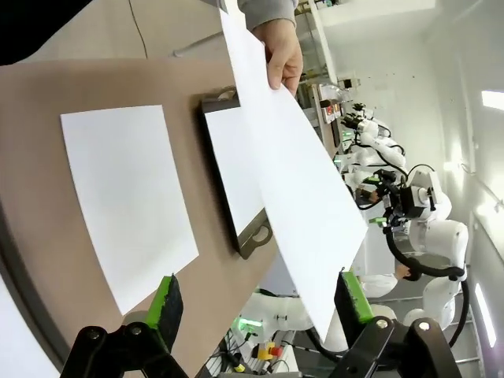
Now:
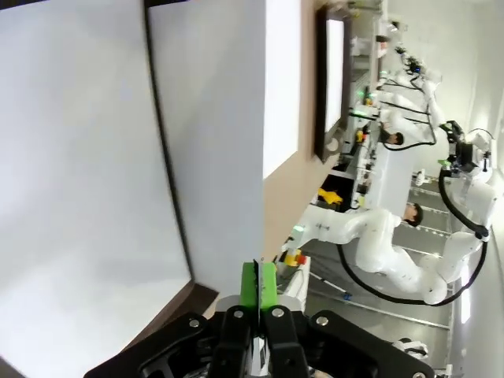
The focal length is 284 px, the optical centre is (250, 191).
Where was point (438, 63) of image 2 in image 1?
[398, 107]
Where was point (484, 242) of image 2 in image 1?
[462, 282]
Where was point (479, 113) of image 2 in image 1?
[452, 143]
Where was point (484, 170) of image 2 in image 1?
[432, 209]
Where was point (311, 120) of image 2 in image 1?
[216, 220]
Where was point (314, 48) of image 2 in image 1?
[199, 147]
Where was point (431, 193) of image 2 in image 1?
hidden
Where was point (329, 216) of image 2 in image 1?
[285, 305]
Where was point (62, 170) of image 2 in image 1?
out of view
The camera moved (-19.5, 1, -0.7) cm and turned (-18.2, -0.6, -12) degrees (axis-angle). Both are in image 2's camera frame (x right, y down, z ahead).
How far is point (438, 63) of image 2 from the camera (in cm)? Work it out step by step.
In image 1: (398, 107)
Lens distortion: too large to triangulate
Depth ≈ 392.3 cm
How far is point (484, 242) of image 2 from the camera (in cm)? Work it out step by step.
In image 1: (462, 282)
Lens distortion: too large to triangulate
Depth ≈ 68.8 cm
